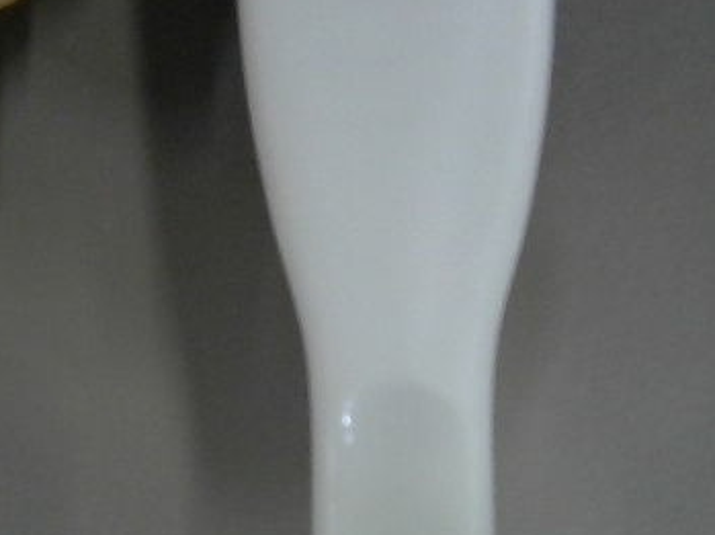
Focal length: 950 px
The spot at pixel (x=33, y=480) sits 19.0 cm from the camera.
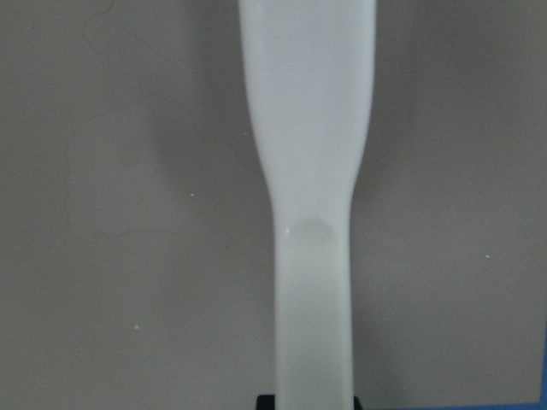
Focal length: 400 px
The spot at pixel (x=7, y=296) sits 25.6 cm from the camera.
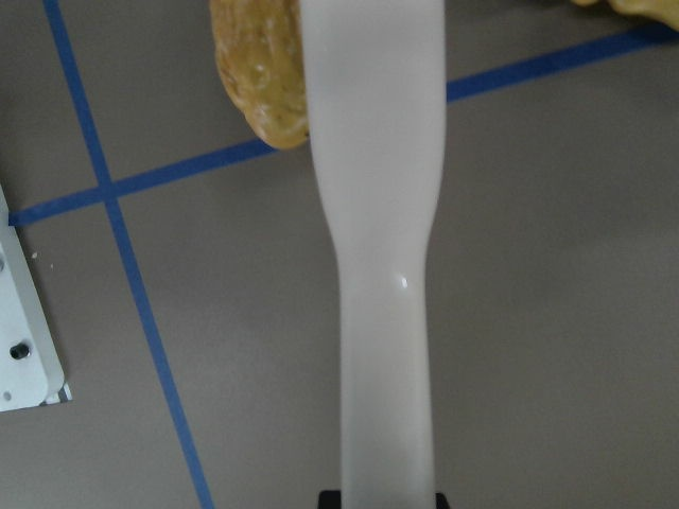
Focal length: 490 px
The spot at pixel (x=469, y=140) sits 24.7 cm from the camera.
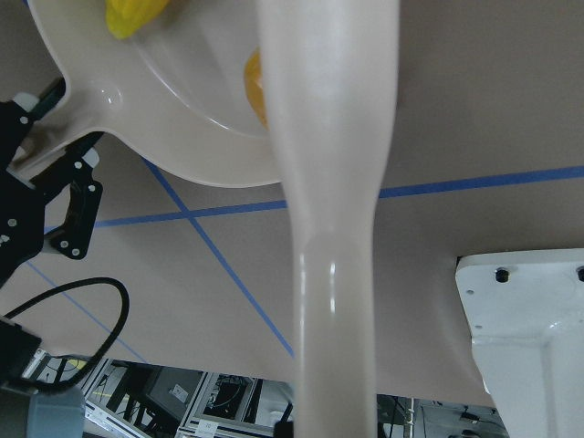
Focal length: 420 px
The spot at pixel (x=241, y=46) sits 29.5 cm from the camera.
